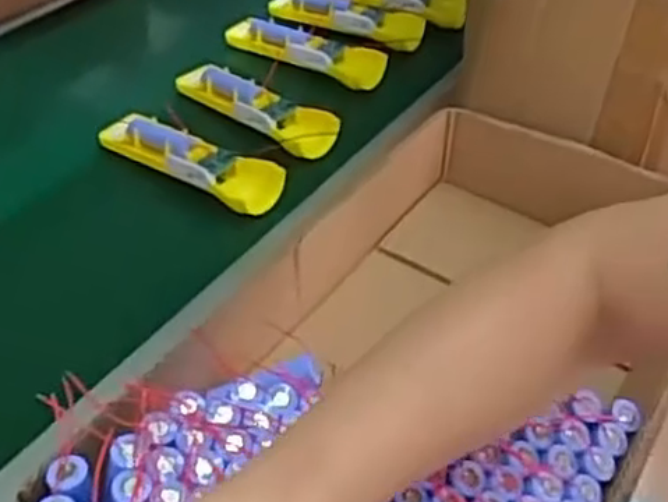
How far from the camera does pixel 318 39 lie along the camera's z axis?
2.757ft

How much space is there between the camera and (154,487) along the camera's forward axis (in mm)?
438

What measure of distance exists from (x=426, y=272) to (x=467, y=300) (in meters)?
0.249

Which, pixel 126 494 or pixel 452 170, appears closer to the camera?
pixel 126 494

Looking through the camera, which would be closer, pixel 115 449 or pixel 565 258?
pixel 565 258

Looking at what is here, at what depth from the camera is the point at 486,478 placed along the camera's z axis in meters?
0.449

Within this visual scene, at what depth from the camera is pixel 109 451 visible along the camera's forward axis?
0.448 meters

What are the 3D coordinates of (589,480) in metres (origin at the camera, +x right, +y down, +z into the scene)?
(0.128, 0.115, 0.453)

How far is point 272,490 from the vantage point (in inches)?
13.87

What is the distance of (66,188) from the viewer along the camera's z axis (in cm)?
73.4

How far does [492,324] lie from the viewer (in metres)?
0.392

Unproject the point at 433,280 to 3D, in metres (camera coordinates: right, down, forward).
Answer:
(0.071, 0.021, 0.641)

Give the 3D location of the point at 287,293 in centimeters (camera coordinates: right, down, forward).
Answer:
(-3.2, 3.0, 64.2)

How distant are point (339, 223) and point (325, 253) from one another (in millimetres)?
24

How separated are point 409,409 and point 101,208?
1.431 ft

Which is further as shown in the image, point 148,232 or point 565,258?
point 148,232

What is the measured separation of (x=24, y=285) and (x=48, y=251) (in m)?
0.035

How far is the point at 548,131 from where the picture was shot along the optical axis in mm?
642

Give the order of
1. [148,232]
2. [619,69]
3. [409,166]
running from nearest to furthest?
1. [619,69]
2. [409,166]
3. [148,232]

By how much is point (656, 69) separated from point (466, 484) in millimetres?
318

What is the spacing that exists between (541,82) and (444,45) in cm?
27.8

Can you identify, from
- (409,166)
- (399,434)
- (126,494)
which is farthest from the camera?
(409,166)

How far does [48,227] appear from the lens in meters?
0.740
